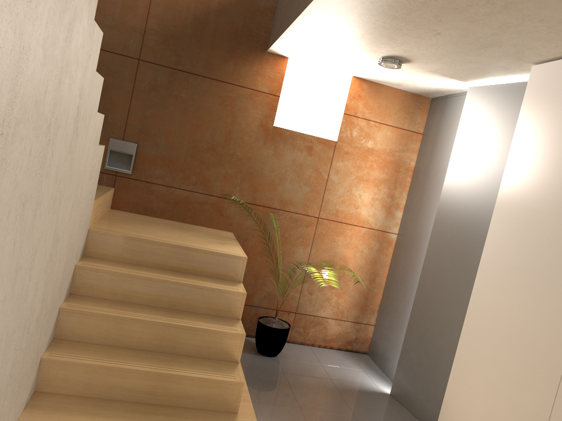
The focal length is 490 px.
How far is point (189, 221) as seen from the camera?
167 inches

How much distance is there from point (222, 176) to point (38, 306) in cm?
230

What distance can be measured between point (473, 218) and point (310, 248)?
5.04 ft

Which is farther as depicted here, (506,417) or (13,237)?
(506,417)

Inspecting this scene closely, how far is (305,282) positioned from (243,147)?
4.47 feet

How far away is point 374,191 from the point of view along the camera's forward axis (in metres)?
4.54

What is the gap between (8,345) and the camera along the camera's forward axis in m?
1.77

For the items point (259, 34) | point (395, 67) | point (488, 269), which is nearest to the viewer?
point (488, 269)

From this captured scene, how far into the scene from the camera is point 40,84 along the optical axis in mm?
1510

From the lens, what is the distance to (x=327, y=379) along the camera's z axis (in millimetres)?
3932

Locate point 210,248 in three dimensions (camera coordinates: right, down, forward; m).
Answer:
(-0.49, 0.26, 3.36)

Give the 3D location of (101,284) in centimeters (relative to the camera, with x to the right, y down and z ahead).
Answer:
(-108, 45, 293)

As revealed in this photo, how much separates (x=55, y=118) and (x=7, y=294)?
2.10ft

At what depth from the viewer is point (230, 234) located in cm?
420

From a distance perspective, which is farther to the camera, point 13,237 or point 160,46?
point 160,46

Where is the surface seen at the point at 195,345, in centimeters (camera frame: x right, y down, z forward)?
(-50, 79, 284)

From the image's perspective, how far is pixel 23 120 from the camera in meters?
1.42

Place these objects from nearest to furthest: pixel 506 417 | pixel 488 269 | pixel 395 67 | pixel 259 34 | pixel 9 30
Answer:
1. pixel 9 30
2. pixel 506 417
3. pixel 488 269
4. pixel 395 67
5. pixel 259 34

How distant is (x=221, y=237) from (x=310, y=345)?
1476 millimetres

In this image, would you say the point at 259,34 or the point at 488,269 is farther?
the point at 259,34

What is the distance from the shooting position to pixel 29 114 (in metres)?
1.46

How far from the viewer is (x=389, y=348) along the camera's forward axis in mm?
4355

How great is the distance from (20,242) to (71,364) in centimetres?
107
